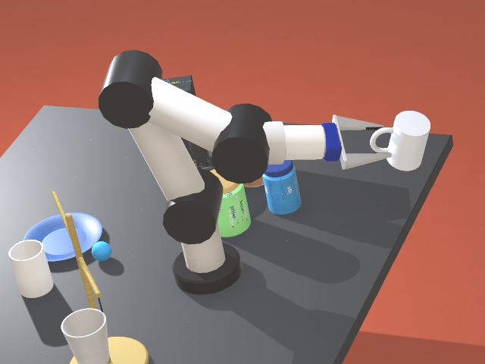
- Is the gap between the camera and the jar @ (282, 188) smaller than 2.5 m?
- nope
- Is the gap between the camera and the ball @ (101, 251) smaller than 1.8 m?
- nope
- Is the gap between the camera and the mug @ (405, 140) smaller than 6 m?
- yep
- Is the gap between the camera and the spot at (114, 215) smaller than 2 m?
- nope
